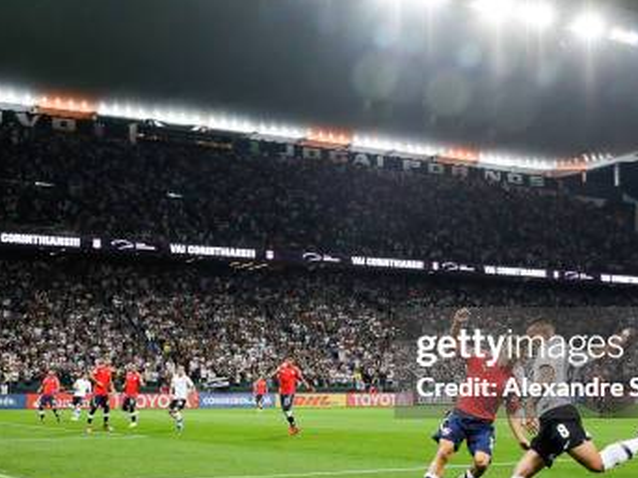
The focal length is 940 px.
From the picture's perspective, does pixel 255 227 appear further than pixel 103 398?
Yes

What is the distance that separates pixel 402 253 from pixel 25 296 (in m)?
23.8

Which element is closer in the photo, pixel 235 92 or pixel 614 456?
pixel 614 456

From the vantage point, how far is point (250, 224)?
5832cm

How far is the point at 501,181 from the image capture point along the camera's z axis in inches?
2977

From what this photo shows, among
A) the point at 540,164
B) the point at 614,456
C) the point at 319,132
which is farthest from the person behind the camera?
the point at 540,164

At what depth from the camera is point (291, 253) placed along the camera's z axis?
5634 centimetres

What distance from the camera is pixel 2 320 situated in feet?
154

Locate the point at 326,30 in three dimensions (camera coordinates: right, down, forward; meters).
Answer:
(0.32, -9.07, 41.09)

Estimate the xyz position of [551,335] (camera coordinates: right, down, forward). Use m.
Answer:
(2.31, 0.96, 9.44)

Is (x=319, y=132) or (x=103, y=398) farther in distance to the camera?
(x=319, y=132)

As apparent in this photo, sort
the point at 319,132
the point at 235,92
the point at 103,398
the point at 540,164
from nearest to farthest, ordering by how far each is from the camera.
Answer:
1. the point at 103,398
2. the point at 235,92
3. the point at 319,132
4. the point at 540,164

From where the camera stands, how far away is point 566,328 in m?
49.4

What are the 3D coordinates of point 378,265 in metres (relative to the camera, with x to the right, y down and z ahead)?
(3.71, 1.63, 58.99)

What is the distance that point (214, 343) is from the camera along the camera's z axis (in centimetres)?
5149

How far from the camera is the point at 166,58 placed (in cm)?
4543

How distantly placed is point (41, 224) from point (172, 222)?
25.9 feet

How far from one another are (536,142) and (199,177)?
75.8 feet

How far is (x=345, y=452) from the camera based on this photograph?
65.9 ft

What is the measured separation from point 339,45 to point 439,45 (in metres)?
4.51

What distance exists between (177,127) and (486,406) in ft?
176

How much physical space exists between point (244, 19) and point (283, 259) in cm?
1934

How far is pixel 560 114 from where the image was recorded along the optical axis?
56.4 meters
